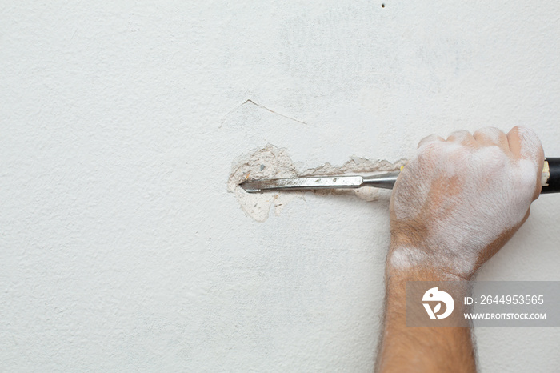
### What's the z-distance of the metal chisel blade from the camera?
45.3 cm

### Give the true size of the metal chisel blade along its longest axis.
11.0 cm

